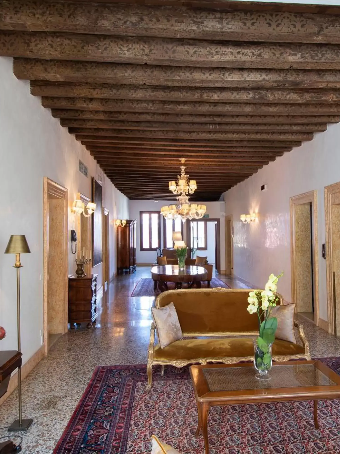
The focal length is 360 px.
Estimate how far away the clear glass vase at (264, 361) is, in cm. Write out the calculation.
Edge pixels: (261, 338), (261, 379)
Actual size ≈ 31.7 cm
Size in pixels = 379 − 338 = 41 px
Depth = focal length × actual size / size in pixels = 360 × 31.7 / 41 = 278.3 cm
